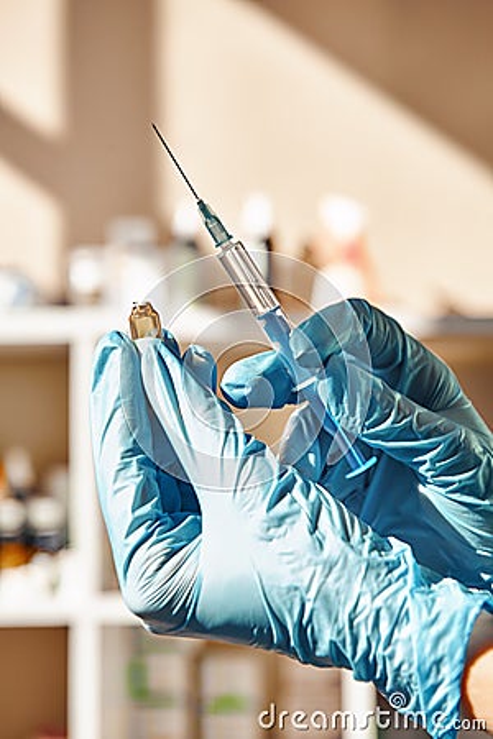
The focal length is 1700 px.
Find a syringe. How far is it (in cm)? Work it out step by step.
Pixel: (271, 321)
Opposite edges: (153, 123), (360, 472)
Apparent size = sqrt((360 - 153)^2 + (472 - 123)^2) = 406 px
Physical size ≈ 14.0 cm
Distance from the camera = focal length * physical size / apparent size = 1700 * 14.0 / 406 = 58.6 cm
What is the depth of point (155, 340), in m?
0.607
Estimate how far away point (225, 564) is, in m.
0.596
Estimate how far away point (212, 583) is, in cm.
59.7
